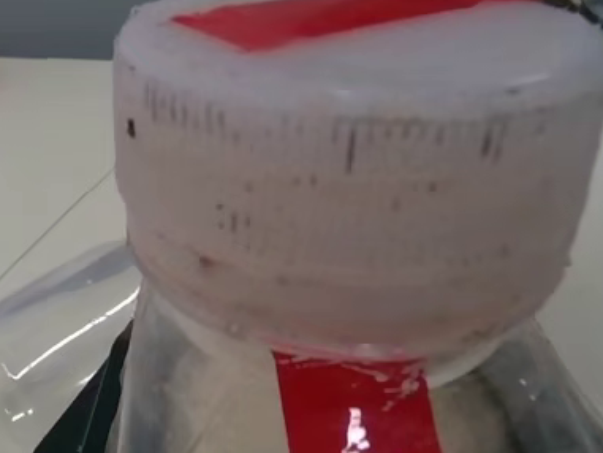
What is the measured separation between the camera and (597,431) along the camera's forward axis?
0.070m

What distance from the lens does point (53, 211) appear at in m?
0.368

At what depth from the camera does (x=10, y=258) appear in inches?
12.71

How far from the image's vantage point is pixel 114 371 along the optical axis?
0.235ft
